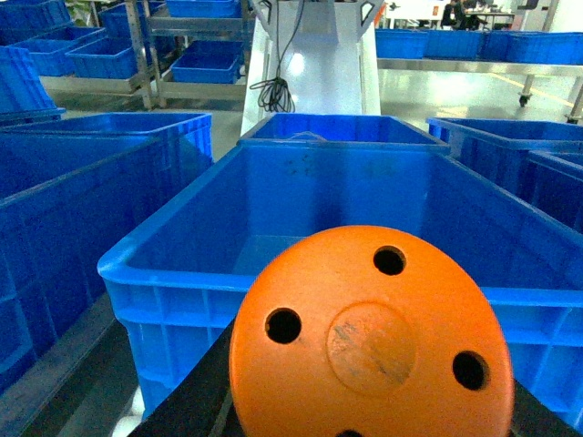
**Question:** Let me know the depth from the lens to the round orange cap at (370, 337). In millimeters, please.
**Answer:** About 68 mm from the camera.

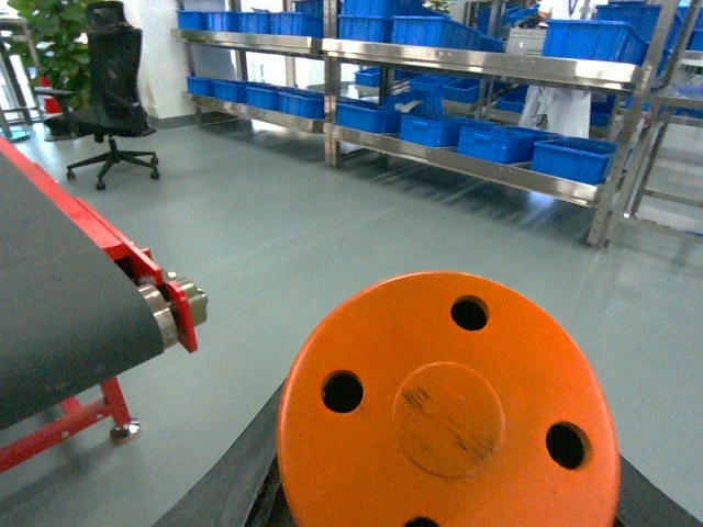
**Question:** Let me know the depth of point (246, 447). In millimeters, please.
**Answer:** About 73 mm from the camera.

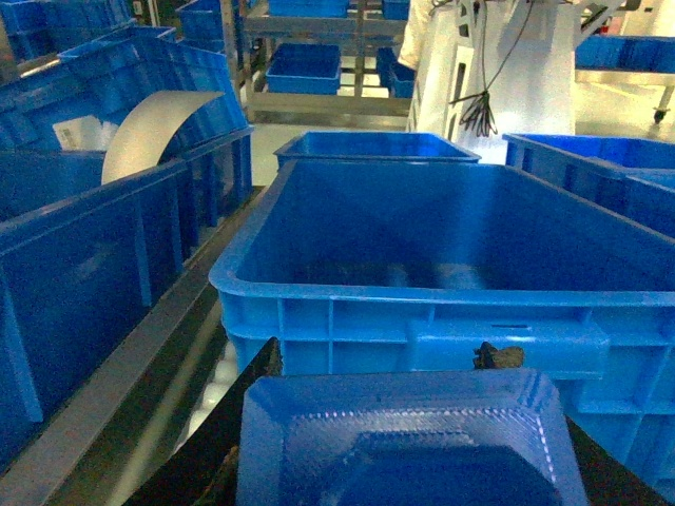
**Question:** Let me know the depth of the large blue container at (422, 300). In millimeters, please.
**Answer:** About 210 mm from the camera.

